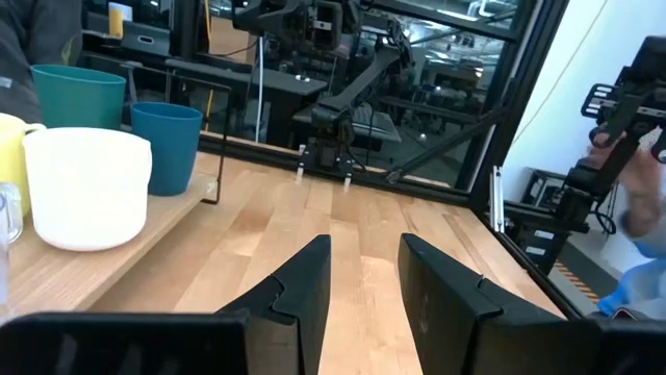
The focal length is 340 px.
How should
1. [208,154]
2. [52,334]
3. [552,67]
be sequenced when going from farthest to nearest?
[552,67], [208,154], [52,334]

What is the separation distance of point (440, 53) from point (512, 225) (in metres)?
3.189

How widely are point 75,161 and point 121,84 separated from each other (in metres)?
0.180

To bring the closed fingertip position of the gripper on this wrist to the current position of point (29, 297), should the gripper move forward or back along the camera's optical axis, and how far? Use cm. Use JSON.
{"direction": "forward", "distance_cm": 12.9}

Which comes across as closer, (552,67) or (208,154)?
(208,154)

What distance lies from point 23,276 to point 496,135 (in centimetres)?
81.7

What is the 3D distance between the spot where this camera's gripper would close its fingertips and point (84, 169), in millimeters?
257

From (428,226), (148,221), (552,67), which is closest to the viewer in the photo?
(148,221)

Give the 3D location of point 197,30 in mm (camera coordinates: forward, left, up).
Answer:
(1304, 540, 628)

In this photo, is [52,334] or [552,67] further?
[552,67]

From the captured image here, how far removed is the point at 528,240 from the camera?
0.831 m

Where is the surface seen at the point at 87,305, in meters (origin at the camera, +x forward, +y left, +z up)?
(0.250, 0.186, -0.085)

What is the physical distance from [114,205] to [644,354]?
335 millimetres

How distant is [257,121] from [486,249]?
0.839 meters

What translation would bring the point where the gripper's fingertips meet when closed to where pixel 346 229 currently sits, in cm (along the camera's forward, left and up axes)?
(44.7, -0.7, -4.3)

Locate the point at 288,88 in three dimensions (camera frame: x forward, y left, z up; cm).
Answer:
(115.2, 16.0, 35.5)

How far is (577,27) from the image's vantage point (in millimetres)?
2717

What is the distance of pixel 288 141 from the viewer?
117.2 cm

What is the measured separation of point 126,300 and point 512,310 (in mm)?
349

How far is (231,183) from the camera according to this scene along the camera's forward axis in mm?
631

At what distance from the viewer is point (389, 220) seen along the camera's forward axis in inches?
25.09

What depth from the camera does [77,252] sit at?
0.966 ft

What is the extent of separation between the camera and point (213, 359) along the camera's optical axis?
37mm

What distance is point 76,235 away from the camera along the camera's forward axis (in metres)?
0.279

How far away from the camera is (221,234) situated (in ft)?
1.501

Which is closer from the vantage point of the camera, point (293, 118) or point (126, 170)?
point (126, 170)

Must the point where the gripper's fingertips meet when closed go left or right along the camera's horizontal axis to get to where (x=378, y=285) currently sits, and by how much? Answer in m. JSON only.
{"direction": "right", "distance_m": 0.044}
